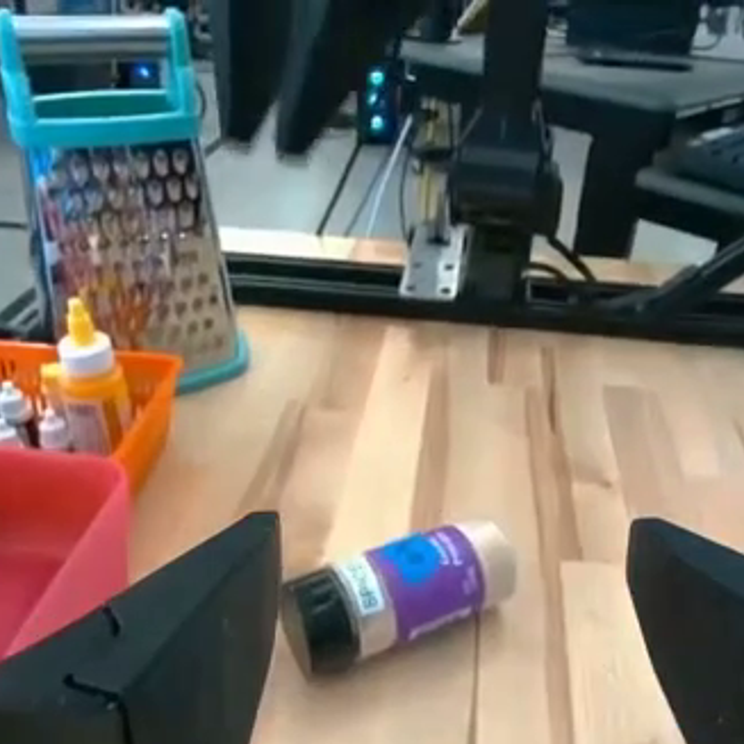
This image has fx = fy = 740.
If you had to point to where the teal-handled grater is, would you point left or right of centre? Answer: Left
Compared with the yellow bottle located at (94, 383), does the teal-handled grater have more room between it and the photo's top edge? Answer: No
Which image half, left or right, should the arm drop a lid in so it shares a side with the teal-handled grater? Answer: Left
